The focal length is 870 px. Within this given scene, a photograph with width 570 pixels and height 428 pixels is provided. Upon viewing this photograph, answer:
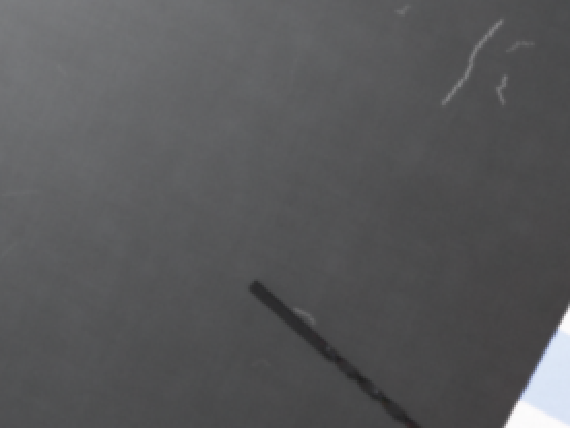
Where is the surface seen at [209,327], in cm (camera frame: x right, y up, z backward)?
(-2.3, -3.4, -26.9)

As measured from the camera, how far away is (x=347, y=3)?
257 mm

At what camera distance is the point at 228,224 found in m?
0.27

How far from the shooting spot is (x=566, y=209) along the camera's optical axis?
26.0 centimetres

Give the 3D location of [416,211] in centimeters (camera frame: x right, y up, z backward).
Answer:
(3.9, 0.1, -26.2)

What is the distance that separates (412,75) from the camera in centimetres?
25.8

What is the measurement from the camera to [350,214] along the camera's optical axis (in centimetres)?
26.3

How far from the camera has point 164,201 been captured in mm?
266

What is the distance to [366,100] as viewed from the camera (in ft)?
0.85

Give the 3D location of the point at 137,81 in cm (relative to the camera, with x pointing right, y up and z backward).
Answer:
(-4.5, 4.0, -26.3)

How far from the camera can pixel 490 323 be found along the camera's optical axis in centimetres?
26.4

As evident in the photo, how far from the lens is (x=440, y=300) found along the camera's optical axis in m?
0.26
